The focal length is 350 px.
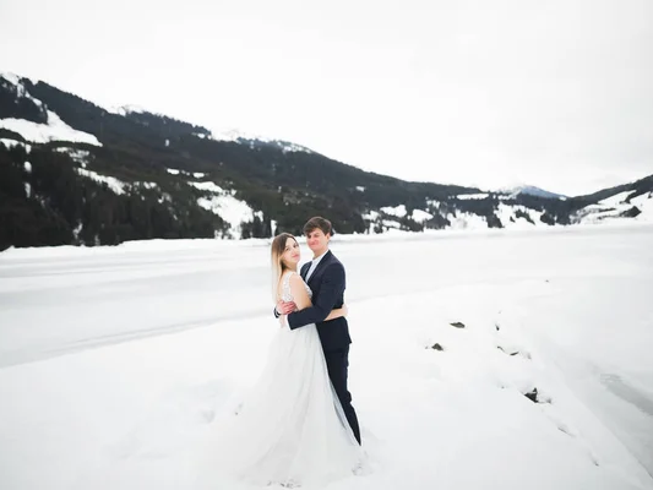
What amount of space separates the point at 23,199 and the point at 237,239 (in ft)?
112

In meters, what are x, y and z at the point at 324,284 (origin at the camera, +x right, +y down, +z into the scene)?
(-0.02, 0.34, 3.02)

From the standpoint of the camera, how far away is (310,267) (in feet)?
10.9

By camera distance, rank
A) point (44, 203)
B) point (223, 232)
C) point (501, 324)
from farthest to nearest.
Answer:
point (223, 232)
point (44, 203)
point (501, 324)

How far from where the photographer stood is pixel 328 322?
330 cm

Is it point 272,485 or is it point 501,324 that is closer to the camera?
point 272,485

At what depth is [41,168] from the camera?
178 feet

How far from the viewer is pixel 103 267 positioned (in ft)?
84.0

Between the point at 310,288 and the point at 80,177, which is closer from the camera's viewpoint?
the point at 310,288

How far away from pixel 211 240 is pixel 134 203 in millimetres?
14379

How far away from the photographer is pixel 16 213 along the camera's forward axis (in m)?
41.4

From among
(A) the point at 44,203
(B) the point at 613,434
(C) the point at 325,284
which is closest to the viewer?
(C) the point at 325,284

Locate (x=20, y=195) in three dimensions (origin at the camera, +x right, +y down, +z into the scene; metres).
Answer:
(-42.97, -6.94, 48.58)

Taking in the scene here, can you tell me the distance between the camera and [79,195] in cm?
5295

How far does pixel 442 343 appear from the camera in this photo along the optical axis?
277 inches

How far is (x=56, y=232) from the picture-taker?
144ft

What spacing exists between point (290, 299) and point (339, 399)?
3.86 ft

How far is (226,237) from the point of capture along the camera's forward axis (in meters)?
73.6

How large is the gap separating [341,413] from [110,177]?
85732 mm

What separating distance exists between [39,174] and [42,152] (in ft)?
26.6

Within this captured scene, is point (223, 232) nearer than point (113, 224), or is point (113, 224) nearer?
point (113, 224)

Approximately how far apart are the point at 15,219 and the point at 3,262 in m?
13.7

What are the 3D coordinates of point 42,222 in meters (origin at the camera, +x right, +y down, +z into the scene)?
(-35.84, -2.83, 43.75)
